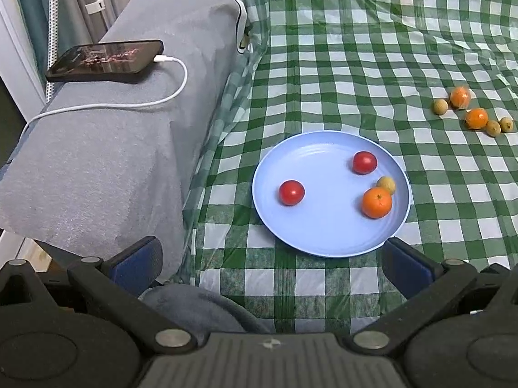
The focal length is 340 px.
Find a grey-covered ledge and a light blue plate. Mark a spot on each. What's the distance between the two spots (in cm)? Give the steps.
Grey-covered ledge: pixel (111, 151), depth: about 30.4 cm
Light blue plate: pixel (310, 241), depth: about 38.4 cm
Gap in the image plane: about 22.7 cm
Depth gap = 38.4 - 30.4 = 8.0 cm
Distance = sqrt(gap in the image plane^2 + depth gap^2) = sqrt(22.7^2 + 8.0^2) = 24.1 cm
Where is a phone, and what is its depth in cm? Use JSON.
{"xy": [105, 66], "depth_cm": 36.1}
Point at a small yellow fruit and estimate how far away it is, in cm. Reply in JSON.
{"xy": [386, 184], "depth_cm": 41.2}
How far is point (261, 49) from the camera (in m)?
0.661
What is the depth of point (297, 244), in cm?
37.2
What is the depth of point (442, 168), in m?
0.451
